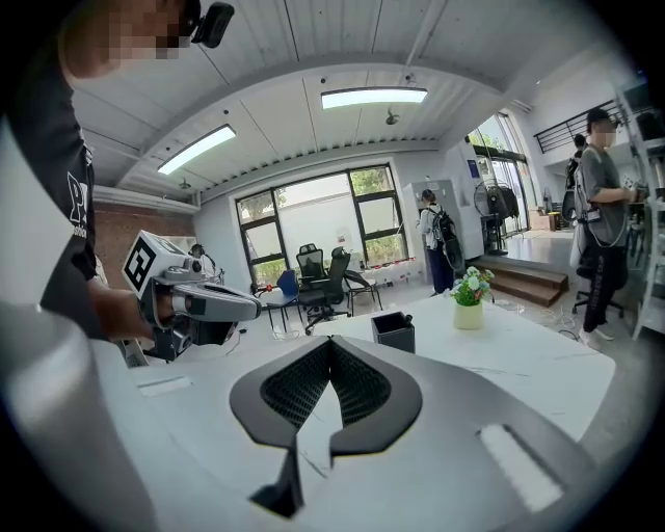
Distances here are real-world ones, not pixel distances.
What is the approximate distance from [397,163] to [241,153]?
296.7cm

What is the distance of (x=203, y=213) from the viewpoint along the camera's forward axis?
297.1 centimetres

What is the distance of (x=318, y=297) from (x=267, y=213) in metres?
2.370

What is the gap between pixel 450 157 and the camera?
274.7 centimetres

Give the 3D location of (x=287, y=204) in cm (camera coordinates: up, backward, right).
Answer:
(121.4, -321.4, -98.8)

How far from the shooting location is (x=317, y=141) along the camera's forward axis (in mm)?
2370

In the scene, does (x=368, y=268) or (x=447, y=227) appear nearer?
(x=447, y=227)

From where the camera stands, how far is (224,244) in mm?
3052

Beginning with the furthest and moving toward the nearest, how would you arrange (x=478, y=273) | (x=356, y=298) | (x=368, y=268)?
(x=368, y=268) → (x=356, y=298) → (x=478, y=273)

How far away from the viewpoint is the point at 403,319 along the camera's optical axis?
37.9 centimetres

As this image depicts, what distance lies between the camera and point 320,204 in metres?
3.202

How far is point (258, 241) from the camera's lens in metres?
3.337

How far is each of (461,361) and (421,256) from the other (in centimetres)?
274.8

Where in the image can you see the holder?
[394,330]

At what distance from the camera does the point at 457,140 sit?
2146 mm

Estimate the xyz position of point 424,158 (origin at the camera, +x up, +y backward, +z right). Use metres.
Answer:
(2.234, -2.792, 2.010)

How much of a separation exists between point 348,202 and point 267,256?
213.4cm

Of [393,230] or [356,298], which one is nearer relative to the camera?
[356,298]
